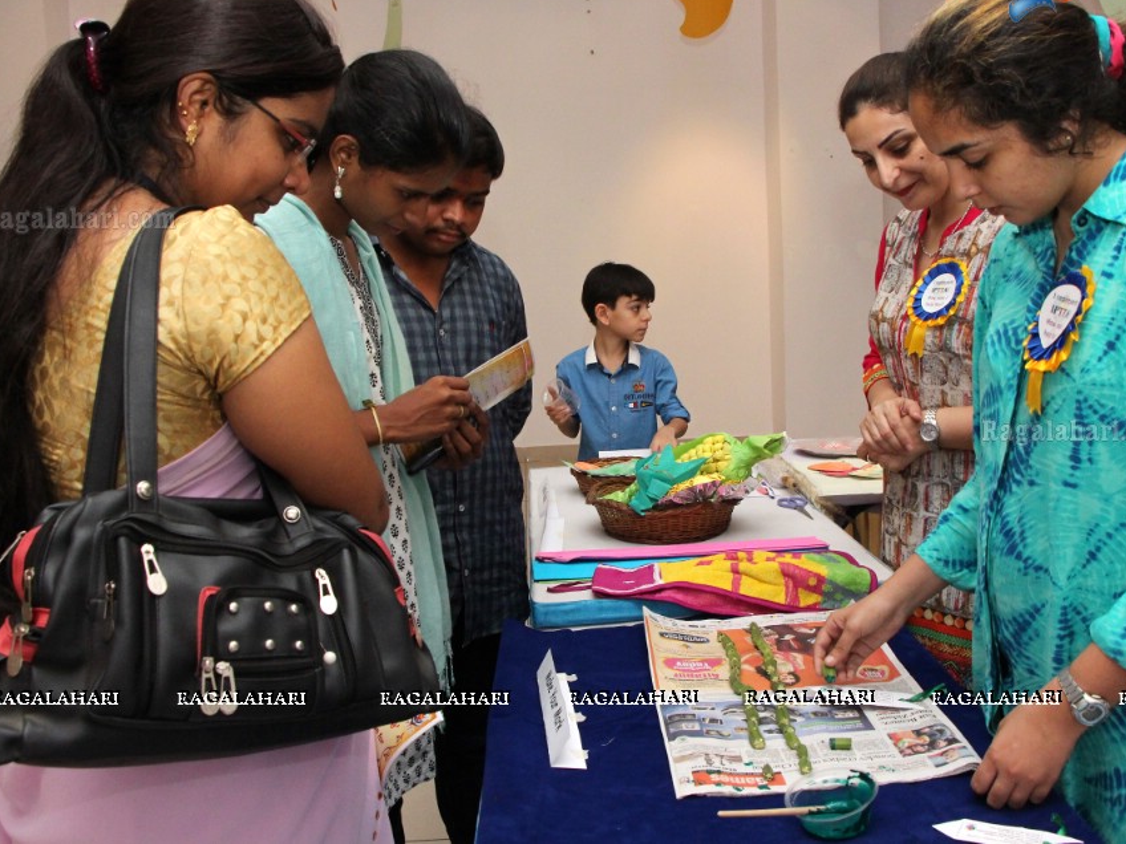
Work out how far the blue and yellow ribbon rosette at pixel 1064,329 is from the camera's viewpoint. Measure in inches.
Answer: approximately 56.5 in
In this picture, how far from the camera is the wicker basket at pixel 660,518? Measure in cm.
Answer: approximately 213.5 cm
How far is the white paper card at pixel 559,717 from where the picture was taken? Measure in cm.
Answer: approximately 153.4 cm
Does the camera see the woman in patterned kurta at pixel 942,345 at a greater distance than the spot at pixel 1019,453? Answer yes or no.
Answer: yes
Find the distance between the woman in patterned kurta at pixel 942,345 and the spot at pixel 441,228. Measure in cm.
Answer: approximately 78.2 cm
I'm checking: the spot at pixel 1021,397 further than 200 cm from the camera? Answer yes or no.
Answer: no
